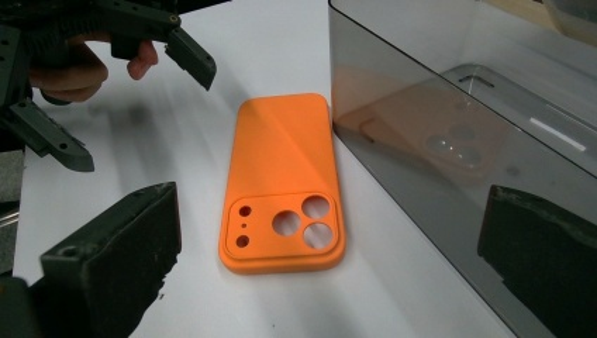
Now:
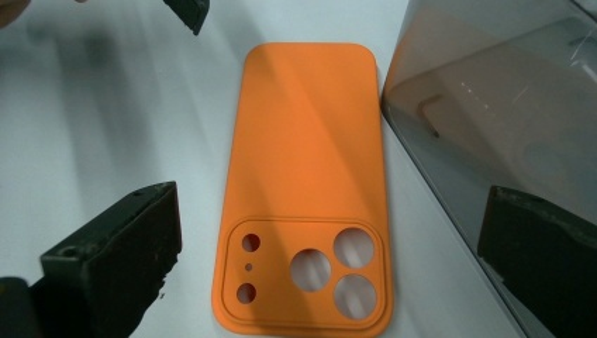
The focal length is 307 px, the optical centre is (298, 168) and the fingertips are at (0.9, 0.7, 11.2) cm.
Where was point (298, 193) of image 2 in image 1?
[276, 180]
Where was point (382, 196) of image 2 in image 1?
[334, 175]
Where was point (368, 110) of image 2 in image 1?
[322, 129]
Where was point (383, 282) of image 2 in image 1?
[337, 224]
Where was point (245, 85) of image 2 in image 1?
[239, 123]
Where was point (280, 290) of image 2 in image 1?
[266, 237]
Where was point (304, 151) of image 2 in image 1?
[280, 156]
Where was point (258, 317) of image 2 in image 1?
[251, 255]
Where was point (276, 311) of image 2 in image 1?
[263, 250]
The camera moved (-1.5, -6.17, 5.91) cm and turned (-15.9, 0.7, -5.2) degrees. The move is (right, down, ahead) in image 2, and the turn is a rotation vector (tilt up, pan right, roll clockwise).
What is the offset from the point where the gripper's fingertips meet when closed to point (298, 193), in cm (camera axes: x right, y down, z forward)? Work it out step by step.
Match in image 1: (276, 180)
Lens distortion: small
Corrected for the turn = (276, 180) rotated by (15.9, -0.7, 5.2) degrees = (274, 91)
Shift in y = 91 - 193 = -102 px
Pixels from centre = 91 - 168 = -77 px
Depth = (focal length · move down - pixels from centre · move ahead) / shift = (307 · (-6.17) - (-77) · 5.91) / (-102) = (-1894.19 - (-455.07)) / (-102) = -1439.12 / (-102) = 14.1 cm
Right of the camera = (x - centre x) · depth / focal length = (298 - 298) · 14.1 / 307 = 0.0 cm
Down from the camera = (y - centre y) · depth / focal length = (193 - 168) · 14.1 / 307 = 1.1 cm
From the fingertips = (right, down, depth) - fingertips = (0.0, 1.1, 14.1) - (0.9, 0.7, 11.2) = (-0.9, 0.4, 2.9) cm
Between the fingers? no
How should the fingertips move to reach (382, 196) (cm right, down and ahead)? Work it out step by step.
Match in image 1: (334, 175)
Lens distortion: small
Corrected for the turn = (334, 175) rotated by (15.9, -0.7, 5.2) degrees = (334, 91)
Shift in y = 91 - 196 = -105 px
Pixels from centre = 91 - 168 = -77 px
Depth = (focal length · move down - pixels from centre · move ahead) / shift = (307 · (-6.17) - (-77) · 5.91) / (-105) = (-1894.19 - (-455.07)) / (-105) = -1439.12 / (-105) = 13.7 cm
Right of the camera = (x - centre x) · depth / focal length = (382 - 298) · 13.7 / 307 = 3.7 cm
Down from the camera = (y - centre y) · depth / focal length = (196 - 168) · 13.7 / 307 = 1.2 cm
From the fingertips = (right, down, depth) - fingertips = (3.7, 1.2, 13.7) - (0.9, 0.7, 11.2) = (2.8, 0.5, 2.5) cm
Between the fingers? no
